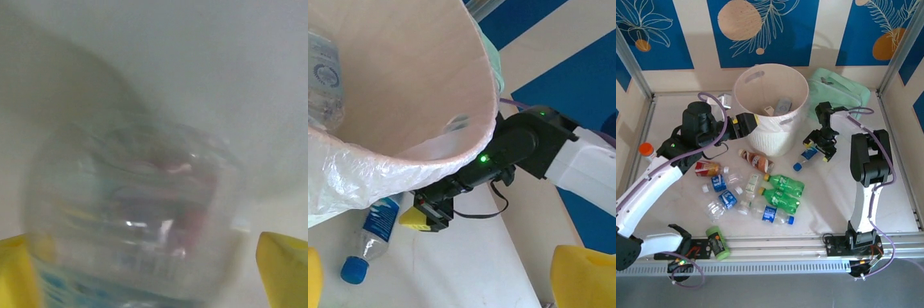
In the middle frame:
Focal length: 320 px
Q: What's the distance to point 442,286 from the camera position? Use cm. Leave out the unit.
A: 52.9
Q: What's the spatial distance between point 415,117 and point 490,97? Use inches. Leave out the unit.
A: 3.7
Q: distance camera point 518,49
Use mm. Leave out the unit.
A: 766
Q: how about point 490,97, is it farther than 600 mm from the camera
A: No.
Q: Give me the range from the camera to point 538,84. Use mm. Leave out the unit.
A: 749
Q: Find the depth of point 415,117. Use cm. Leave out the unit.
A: 31.9
